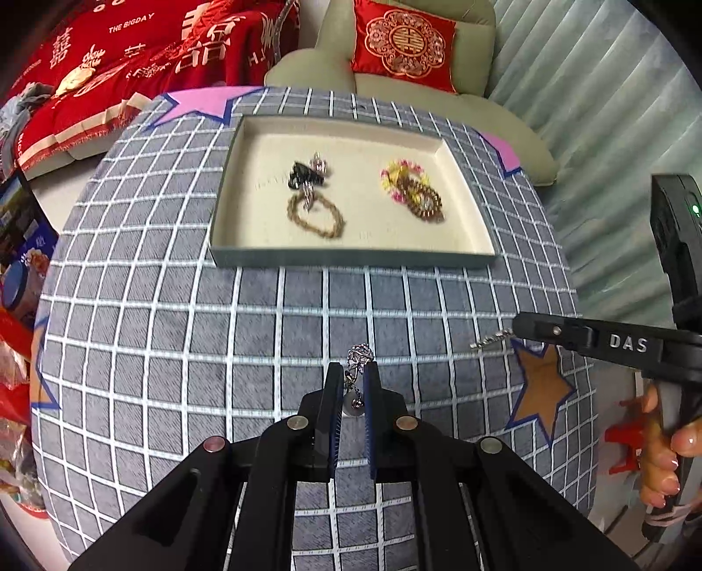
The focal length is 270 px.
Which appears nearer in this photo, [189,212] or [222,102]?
[189,212]

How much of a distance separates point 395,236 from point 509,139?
0.773 m

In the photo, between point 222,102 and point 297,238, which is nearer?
point 297,238

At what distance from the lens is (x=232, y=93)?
1.085 ft

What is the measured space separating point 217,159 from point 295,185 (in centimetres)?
11.4

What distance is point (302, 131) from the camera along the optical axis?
303 mm

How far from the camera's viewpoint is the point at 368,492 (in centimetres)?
18.2

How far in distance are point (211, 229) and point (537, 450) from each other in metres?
0.410

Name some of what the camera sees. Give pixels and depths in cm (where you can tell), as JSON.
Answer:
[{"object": "silver earring", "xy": [359, 357]}, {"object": "red cloth", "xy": [131, 26]}, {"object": "gold chain bracelet", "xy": [316, 215]}, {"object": "grey checked bench", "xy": [219, 330], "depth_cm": 20.3}, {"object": "cream-lined tray", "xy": [246, 131], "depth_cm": 28.1}]

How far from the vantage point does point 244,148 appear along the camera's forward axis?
27.6cm

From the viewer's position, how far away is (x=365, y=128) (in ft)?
1.033

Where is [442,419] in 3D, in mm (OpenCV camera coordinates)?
(80, 107, 219)

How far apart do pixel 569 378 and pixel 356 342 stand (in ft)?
1.029

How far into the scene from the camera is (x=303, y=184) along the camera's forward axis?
10.50 inches

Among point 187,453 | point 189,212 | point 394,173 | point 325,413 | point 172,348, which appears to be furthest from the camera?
point 394,173

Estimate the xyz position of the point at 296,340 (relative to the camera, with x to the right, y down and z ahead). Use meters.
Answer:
(-0.047, 0.032, 0.216)

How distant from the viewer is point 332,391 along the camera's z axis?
0.092 meters

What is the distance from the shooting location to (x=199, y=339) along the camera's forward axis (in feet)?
0.642
